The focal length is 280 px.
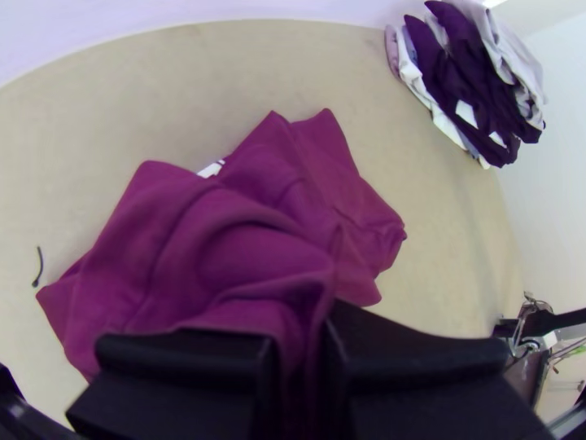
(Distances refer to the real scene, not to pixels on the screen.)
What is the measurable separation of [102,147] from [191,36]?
0.156 meters

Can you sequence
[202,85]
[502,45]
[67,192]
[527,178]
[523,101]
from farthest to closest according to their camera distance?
1. [527,178]
2. [523,101]
3. [502,45]
4. [202,85]
5. [67,192]

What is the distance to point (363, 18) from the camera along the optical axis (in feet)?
1.549

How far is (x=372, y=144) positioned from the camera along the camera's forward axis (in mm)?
340

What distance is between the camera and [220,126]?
9.63 inches

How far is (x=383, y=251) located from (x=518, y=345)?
48.0cm

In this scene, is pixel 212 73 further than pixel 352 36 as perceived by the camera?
No

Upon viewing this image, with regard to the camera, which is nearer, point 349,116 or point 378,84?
point 349,116

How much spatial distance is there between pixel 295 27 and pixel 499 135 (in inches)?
17.00

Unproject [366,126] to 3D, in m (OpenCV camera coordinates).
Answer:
(0.095, -0.121, 0.341)

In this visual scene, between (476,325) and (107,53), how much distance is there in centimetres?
67.6

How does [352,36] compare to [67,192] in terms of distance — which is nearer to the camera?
[67,192]

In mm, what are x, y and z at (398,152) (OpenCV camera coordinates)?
(146, -94, 364)

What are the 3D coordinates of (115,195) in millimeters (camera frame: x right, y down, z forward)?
(-141, -20, 190)

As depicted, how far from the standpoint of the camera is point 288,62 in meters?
0.298

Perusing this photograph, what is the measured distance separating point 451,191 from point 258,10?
416 millimetres

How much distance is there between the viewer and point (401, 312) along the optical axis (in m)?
0.316

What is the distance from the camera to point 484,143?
43.4 centimetres

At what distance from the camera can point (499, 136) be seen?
431 mm

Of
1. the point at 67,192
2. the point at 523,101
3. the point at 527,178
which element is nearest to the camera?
the point at 67,192

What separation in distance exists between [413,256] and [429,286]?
0.055 metres

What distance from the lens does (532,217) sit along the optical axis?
24.08 inches

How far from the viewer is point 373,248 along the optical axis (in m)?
0.261
